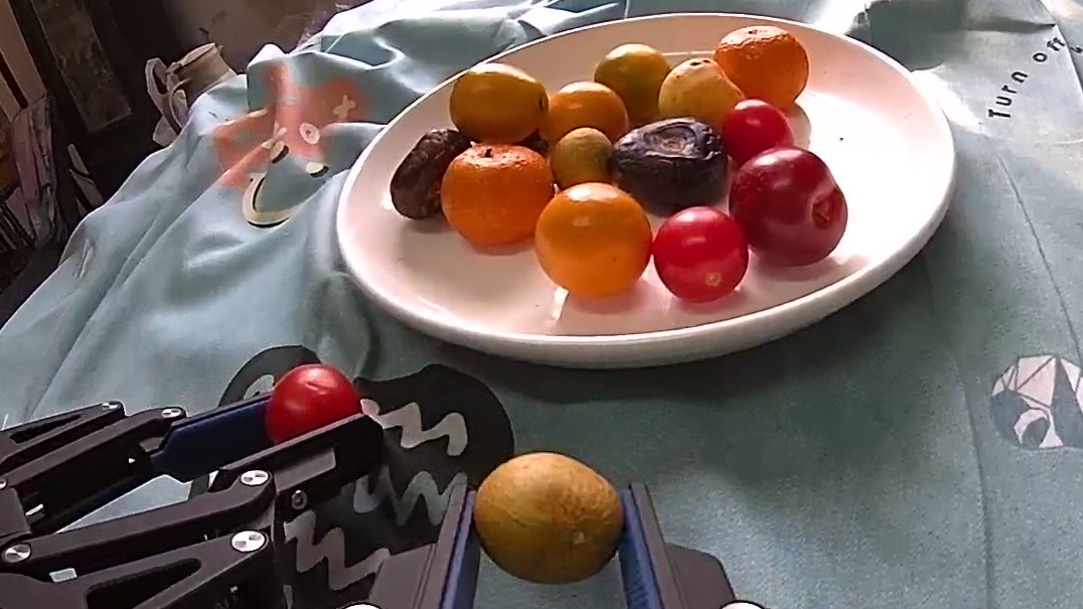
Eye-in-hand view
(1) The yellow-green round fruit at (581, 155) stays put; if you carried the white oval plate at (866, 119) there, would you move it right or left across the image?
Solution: left
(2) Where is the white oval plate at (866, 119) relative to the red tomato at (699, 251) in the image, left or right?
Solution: right
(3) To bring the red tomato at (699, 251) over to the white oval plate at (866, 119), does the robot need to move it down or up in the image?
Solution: up
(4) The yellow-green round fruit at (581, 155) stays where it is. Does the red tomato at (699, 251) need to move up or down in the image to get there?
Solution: up
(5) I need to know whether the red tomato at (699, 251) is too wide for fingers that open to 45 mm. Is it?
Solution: Nope.
